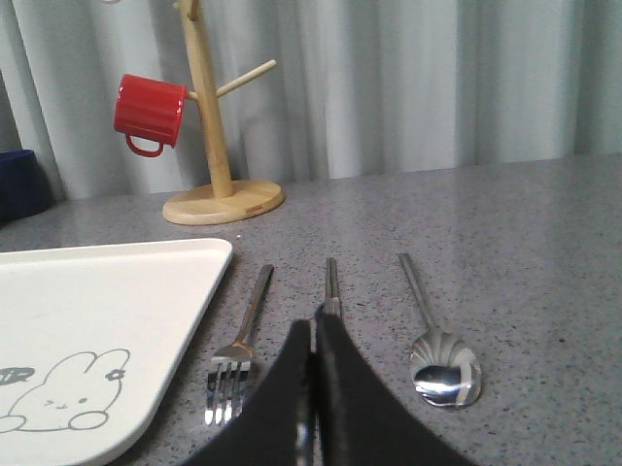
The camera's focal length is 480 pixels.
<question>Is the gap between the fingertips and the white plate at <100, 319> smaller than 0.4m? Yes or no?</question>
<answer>yes</answer>
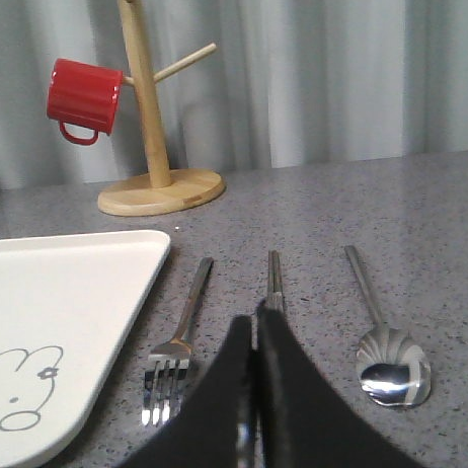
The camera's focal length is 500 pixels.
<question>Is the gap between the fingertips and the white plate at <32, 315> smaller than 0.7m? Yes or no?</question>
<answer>yes</answer>
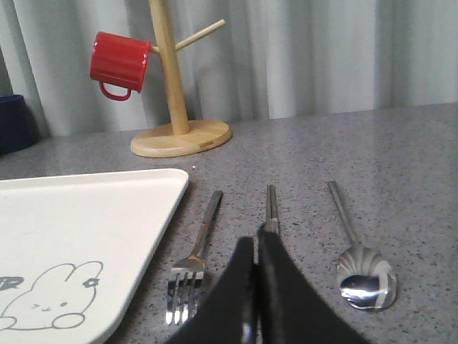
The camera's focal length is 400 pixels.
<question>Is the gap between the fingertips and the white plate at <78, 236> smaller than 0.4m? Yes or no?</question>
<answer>yes</answer>
